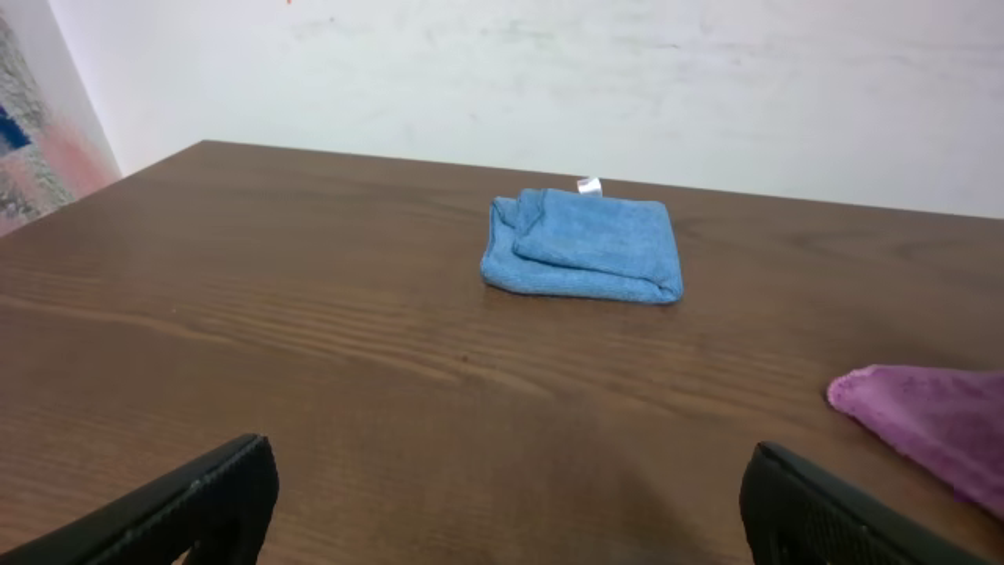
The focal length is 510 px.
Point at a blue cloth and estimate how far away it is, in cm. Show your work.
Position in the image: (576, 245)
Edges: (490, 237), (676, 251)
Size in pixels = sqrt((676 - 490)^2 + (251 - 237)^2) = 187 px
Actual size: about 15.5 cm
Distance from the camera = focal length * actual size / size in pixels = 510 * 15.5 / 187 = 42.3 cm
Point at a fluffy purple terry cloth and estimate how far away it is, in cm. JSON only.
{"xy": [932, 408], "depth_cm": 30.4}
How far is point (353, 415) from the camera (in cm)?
30.4
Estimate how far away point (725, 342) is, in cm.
36.4
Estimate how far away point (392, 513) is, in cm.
25.2
